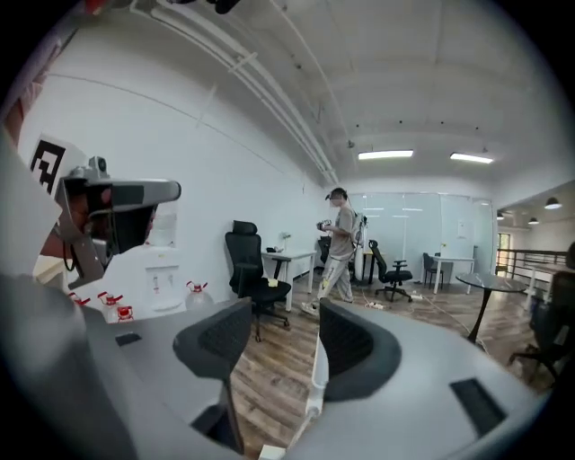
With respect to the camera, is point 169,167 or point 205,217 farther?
point 205,217

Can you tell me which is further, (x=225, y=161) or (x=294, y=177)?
(x=294, y=177)

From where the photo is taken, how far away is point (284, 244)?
237.6 cm

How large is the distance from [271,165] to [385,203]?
3142 millimetres

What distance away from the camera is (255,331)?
1.18m

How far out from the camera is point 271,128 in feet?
6.49

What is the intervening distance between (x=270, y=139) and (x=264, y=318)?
102.79 inches

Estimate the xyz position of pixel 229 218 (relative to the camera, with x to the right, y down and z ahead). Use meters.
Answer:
(-0.651, -0.166, 1.481)

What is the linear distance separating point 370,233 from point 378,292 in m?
1.75

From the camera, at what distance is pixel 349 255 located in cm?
154.9

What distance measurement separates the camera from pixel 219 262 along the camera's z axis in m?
1.38

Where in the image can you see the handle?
(316, 375)

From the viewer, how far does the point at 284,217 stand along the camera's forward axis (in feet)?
8.02

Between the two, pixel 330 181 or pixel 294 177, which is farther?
pixel 330 181

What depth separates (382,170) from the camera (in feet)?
10.48

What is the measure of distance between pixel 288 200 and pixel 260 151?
1.03 meters

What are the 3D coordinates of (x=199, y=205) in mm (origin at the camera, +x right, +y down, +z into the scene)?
(-844, -270, 1166)

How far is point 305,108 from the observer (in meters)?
1.96
